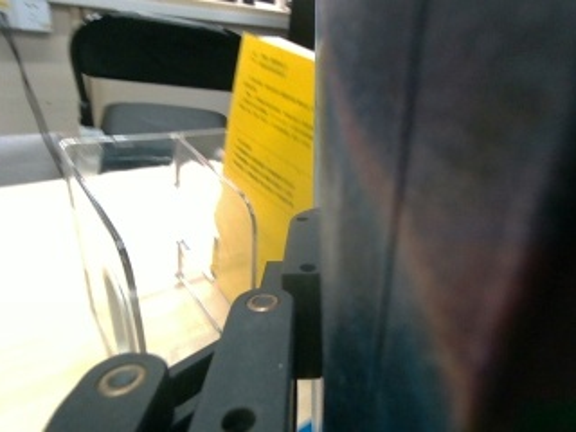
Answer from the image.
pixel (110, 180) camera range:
12.6 inches.
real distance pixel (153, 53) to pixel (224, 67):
6.4 inches.
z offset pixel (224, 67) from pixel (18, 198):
21.9 inches.
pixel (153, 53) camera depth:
37.1 inches.
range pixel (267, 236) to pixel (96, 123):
44.8 inches.
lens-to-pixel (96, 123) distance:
48.9 inches.
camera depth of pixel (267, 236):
11.9 inches.
